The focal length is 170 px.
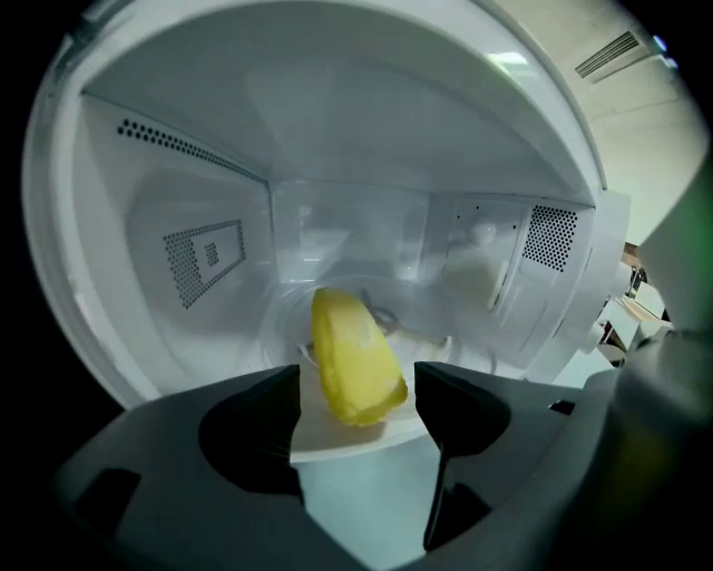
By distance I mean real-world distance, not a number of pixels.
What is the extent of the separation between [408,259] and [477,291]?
0.510ft

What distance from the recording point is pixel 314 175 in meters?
0.213

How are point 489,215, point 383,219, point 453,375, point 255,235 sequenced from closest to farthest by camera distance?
1. point 453,375
2. point 489,215
3. point 255,235
4. point 383,219

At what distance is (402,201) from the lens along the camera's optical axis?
0.922ft

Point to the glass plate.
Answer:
(344, 439)

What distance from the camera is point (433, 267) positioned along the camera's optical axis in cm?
29.2

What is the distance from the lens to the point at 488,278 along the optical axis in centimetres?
18.1

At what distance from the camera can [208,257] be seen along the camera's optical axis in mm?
123

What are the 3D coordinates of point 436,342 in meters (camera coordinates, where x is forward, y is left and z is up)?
(0.193, -0.097, -0.073)

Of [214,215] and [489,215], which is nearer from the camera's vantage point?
[214,215]

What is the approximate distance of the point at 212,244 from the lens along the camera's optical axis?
0.128 metres

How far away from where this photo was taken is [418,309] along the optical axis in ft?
0.807

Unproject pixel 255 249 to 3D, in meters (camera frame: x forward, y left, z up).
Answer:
(0.221, 0.149, 0.051)

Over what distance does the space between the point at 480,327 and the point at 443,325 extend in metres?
0.049

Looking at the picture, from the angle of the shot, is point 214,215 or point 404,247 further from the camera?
point 404,247

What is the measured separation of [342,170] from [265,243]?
158 millimetres

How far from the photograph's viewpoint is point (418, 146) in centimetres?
12.2

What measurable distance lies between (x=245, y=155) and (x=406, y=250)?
11.48 inches

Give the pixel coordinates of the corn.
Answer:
[354, 355]
